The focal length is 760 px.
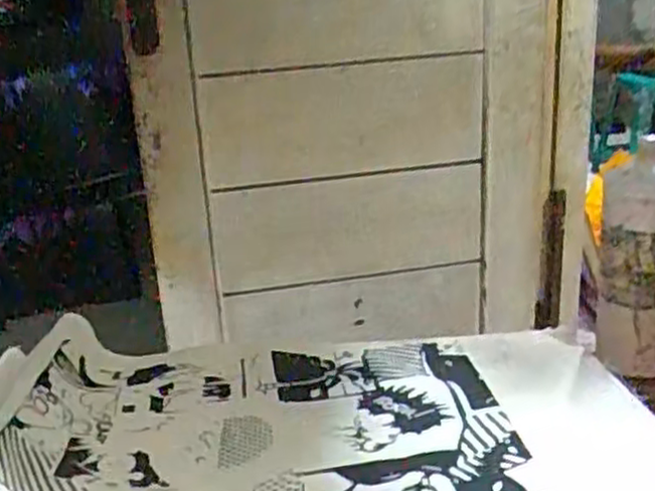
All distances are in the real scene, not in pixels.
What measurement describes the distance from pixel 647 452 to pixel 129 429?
1.345 feet

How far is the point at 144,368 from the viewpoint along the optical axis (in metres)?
0.739

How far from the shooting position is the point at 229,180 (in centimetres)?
158.6

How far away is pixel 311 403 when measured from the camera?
0.661 m

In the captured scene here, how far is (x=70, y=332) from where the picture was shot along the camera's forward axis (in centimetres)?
73.5

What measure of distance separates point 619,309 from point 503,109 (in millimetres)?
1049

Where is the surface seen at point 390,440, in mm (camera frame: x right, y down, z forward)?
(50, 153, 595)

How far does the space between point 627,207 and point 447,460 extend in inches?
13.30

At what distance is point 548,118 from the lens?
1721mm

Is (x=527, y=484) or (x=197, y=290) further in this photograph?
(x=197, y=290)

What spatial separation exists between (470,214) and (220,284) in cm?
56.6

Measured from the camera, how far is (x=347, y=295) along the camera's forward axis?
1697 millimetres

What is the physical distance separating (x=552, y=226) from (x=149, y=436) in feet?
4.644

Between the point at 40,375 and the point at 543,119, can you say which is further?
the point at 543,119

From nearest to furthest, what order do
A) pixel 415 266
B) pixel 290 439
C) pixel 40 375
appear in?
1. pixel 290 439
2. pixel 40 375
3. pixel 415 266

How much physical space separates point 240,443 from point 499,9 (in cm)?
118.8

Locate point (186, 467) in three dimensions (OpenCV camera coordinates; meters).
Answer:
(-0.108, 0.171, 0.581)

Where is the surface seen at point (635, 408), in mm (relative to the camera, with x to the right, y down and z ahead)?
(244, 130, 602)

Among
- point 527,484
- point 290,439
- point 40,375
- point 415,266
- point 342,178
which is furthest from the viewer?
point 415,266

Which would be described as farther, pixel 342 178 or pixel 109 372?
pixel 342 178

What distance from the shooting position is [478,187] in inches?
64.20

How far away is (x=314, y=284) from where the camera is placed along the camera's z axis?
5.476 ft

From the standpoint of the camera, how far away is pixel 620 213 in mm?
750
